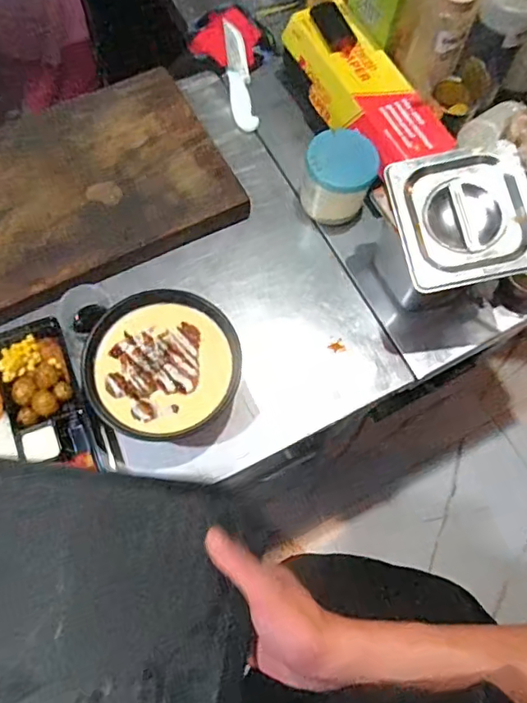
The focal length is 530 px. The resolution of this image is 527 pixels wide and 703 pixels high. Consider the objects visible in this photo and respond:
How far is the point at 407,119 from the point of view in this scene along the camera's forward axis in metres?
0.774

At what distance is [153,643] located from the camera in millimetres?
413

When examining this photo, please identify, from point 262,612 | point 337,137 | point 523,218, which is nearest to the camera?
point 262,612

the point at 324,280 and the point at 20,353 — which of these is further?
the point at 324,280

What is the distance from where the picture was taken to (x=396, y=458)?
1.455 m

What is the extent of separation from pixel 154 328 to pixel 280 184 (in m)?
0.333

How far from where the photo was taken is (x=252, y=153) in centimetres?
85.9

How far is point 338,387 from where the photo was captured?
2.436 feet

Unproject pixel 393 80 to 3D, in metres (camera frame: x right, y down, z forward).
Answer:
(0.196, -0.408, 0.795)

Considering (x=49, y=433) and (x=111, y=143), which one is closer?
(x=49, y=433)

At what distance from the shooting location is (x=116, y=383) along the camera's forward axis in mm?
653

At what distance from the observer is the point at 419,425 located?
146.4 centimetres

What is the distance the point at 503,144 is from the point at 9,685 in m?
0.753

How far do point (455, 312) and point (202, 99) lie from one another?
545 mm

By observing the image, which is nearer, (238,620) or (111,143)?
(238,620)

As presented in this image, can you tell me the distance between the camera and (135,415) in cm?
64.0

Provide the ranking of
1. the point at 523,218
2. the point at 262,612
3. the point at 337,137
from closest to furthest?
the point at 262,612 → the point at 523,218 → the point at 337,137

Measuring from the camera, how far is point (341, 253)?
0.808 metres

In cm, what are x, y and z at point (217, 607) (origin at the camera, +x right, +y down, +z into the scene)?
(-3.7, 21.0, 43.4)

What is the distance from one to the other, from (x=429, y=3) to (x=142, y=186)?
0.480m

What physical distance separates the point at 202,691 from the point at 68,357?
42.7cm

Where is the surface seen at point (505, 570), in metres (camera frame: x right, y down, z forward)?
(0.657, 0.595, 1.434)

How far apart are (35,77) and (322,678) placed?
4.285 ft
